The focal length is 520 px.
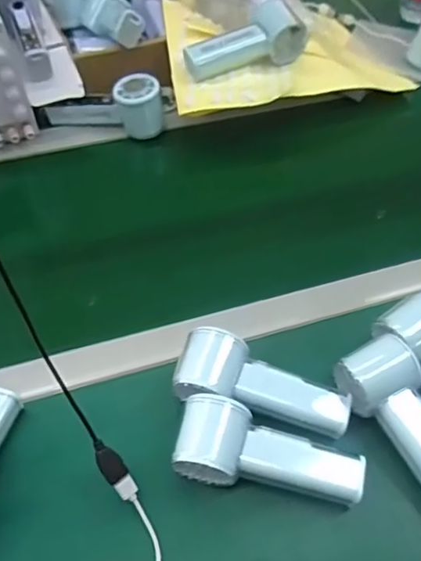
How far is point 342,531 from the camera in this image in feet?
1.344

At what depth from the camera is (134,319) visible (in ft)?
3.017

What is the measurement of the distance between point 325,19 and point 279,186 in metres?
0.300

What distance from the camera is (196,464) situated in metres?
0.392

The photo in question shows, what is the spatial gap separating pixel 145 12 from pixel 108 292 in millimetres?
432

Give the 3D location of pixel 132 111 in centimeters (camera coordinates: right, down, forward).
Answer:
(-9.9, -21.6, 69.6)

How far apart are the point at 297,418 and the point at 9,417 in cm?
24.6

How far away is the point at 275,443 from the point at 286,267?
514 millimetres

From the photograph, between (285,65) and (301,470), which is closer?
(301,470)

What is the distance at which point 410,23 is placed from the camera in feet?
3.005

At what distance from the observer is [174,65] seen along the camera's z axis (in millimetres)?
697

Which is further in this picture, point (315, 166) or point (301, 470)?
point (315, 166)

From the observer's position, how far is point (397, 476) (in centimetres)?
41.6

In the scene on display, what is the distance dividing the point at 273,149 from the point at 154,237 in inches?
9.49

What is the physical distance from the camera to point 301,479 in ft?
1.315

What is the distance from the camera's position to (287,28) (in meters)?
0.681

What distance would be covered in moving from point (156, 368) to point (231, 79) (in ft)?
1.345

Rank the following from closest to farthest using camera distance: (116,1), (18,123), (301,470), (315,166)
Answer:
(301,470) < (18,123) < (116,1) < (315,166)

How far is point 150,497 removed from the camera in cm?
41.8

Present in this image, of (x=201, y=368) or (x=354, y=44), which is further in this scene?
(x=354, y=44)

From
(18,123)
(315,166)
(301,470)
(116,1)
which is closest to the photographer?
(301,470)

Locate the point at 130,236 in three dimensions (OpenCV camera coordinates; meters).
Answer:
(-0.130, -0.070, 0.873)

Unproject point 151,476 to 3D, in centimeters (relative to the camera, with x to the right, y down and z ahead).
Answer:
(-4.8, 16.2, 42.6)
